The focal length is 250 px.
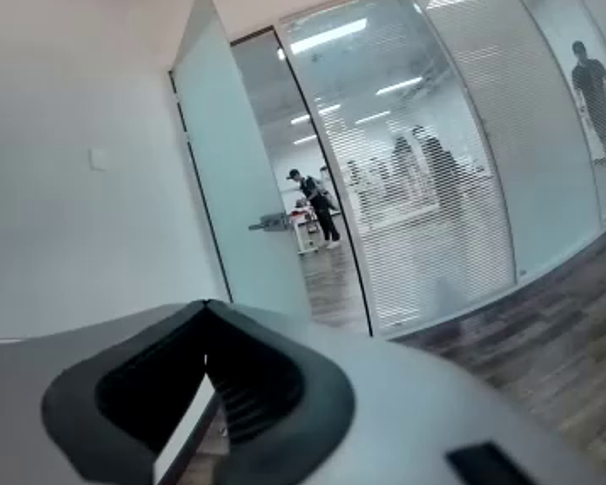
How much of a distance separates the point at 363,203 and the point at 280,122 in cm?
74.2

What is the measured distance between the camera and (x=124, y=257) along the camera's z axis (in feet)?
2.796

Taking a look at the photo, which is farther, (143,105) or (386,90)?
(386,90)

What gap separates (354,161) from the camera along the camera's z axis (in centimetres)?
162.1

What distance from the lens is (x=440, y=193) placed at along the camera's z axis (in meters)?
1.681

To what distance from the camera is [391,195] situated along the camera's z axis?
1.669 m

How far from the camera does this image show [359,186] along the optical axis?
165.1 centimetres

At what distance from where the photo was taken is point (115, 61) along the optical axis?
88.1 centimetres

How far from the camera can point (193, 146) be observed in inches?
60.98

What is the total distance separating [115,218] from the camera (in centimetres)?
82.7

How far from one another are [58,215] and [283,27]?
182.4 centimetres

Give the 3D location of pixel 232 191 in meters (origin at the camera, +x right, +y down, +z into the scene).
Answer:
(-0.350, -0.252, 1.259)

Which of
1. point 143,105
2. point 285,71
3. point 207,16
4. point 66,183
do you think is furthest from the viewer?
point 285,71

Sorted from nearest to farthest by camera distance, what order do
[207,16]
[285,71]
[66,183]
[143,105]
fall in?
[66,183] → [207,16] → [143,105] → [285,71]

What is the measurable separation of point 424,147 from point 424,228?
1.665 feet

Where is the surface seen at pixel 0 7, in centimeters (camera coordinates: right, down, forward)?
(-92.8, -72.4, 19.0)

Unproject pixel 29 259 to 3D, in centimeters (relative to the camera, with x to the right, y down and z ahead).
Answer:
(-69.7, 10.3, 44.2)

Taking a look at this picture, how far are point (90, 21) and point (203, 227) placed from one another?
4.816 feet

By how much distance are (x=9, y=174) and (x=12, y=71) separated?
0.370m

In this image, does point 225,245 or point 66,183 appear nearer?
point 66,183

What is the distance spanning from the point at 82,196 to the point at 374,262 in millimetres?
1639

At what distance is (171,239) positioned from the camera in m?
1.249

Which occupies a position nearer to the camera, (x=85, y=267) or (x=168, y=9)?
(x=85, y=267)
